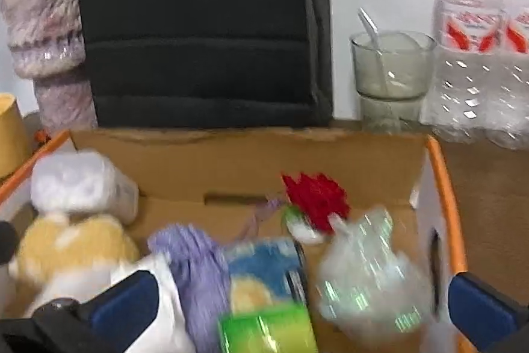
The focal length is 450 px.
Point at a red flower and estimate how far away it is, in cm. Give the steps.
Pixel: (319, 196)
Edges: (300, 210), (332, 179)
Size in the image = √((332 - 300)² + (210 - 179)²) = 45 px
Actual size ≈ 3.4 cm
Depth = focal length · actual size / size in the image = 450 · 3.4 / 45 = 34.0 cm
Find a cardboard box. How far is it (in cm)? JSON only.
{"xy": [205, 179], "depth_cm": 38.7}
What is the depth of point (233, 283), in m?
0.26
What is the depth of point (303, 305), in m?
0.25
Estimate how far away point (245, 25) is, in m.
0.39
